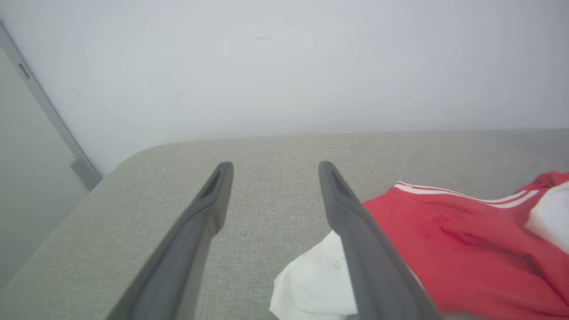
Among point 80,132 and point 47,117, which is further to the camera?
point 80,132

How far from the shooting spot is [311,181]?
12.22 inches

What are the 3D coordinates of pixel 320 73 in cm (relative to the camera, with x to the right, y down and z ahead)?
(8.9, -18.7, 51.8)

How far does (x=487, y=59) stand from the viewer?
484 millimetres

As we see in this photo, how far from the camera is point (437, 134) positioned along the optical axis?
40.1 centimetres

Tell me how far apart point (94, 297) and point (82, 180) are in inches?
25.46

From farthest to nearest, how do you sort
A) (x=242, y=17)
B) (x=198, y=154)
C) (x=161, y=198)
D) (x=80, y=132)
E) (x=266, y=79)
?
1. (x=80, y=132)
2. (x=266, y=79)
3. (x=242, y=17)
4. (x=198, y=154)
5. (x=161, y=198)

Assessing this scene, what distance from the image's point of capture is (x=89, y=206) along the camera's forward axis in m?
0.316

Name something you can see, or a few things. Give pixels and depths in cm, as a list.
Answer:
- white sleeve [311,285]: 19.8 cm

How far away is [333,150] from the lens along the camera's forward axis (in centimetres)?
38.1

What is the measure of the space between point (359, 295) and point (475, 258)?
19.9cm

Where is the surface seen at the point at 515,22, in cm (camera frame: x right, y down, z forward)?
(50.9, -28.4, 43.7)

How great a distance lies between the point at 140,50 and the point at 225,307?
1.872ft

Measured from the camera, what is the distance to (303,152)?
0.380 m

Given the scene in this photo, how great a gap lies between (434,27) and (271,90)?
0.387m

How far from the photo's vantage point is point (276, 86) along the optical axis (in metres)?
0.538

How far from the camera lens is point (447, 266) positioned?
177 mm

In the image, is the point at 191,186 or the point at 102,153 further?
the point at 102,153
